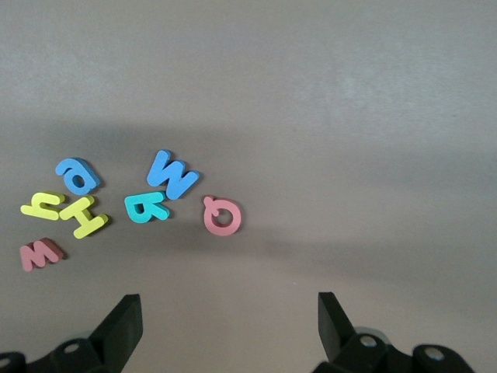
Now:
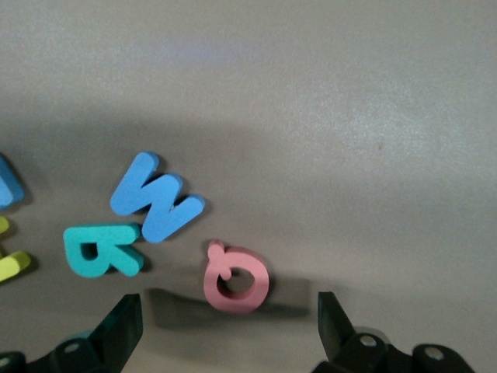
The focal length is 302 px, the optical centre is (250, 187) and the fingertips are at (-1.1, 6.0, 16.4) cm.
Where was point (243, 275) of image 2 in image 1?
[226, 213]
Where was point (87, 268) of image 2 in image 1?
[139, 218]
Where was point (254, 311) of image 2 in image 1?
[235, 234]
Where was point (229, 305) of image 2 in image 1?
[219, 230]
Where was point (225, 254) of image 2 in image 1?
[214, 202]
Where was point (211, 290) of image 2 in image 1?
[208, 222]
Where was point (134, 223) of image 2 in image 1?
[161, 190]
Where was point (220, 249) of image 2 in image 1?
[210, 199]
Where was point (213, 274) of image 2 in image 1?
[208, 214]
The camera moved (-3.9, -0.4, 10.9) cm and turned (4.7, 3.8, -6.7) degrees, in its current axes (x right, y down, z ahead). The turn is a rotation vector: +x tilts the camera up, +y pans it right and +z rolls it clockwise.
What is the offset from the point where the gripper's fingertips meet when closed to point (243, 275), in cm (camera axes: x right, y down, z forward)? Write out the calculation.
In image 1: (226, 213)
Lens distortion: small
Without the rotation = (226, 213) rotated by (-4.7, -3.8, 6.7) degrees = (201, 234)
Shift in x = 201 - 243 = -42 px
Pixels from centre = 201 - 250 = -49 px
Depth = (focal length * move right - pixels from centre * move ahead) / shift = (302 * (-3.9) - (-49) * 10.9) / (-42) = (-1177.8 - (-534.1)) / (-42) = -643.7 / (-42) = 15.3 cm
Right of the camera = (x - centre x) * depth / focal length = (243 - 250) * 15.3 / 302 = -0.4 cm
Down from the camera = (y - centre y) * depth / focal length = (275 - 187) * 15.3 / 302 = 4.5 cm
From the fingertips = (right, down, depth) - fingertips = (-0.4, 4.5, 15.3) - (-1.1, 6.0, 16.4) = (0.7, -1.5, -1.1) cm
Between the fingers? maybe
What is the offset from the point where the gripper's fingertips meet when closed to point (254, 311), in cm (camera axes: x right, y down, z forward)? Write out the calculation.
In image 1: (235, 234)
Lens distortion: small
Without the rotation = (235, 234) rotated by (-4.7, -3.8, 6.7) degrees = (207, 257)
Shift in y = 257 - 311 = -54 px
Pixels from centre = 257 - 187 = 70 px
Depth = (focal length * move down - pixels from centre * move ahead) / shift = (302 * (-0.4) - 70 * 10.9) / (-54) = (-120.8 - 763) / (-54) = -883.8 / (-54) = 16.4 cm
Right of the camera = (x - centre x) * depth / focal length = (254 - 250) * 16.4 / 302 = 0.2 cm
Down from the camera = (y - centre y) * depth / focal length = (311 - 187) * 16.4 / 302 = 6.7 cm
From the fingertips = (right, down, depth) - fingertips = (0.2, 6.7, 16.4) - (-1.1, 6.0, 16.4) = (1.3, 0.7, 0.0) cm
Between the fingers? yes
